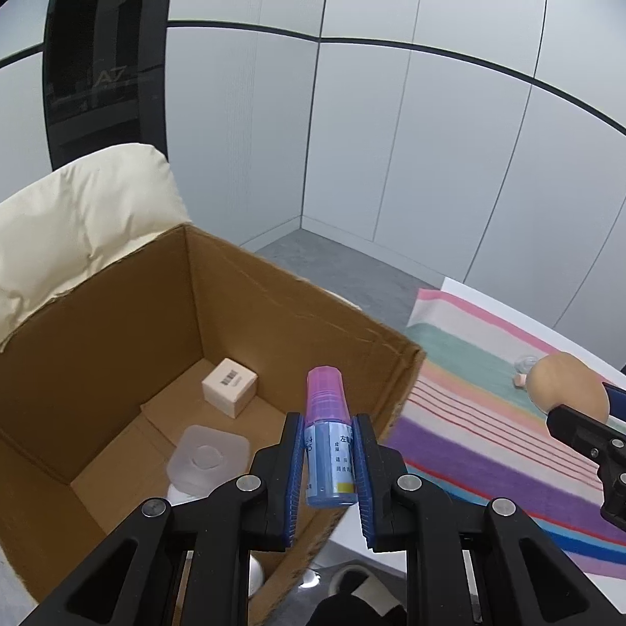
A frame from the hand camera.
A gripper closing on the pink cap needs an opening of about 1.5 cm.
Of the open cardboard box at (x=87, y=316) and the small white barcode box at (x=229, y=386), the camera is closer to the open cardboard box.
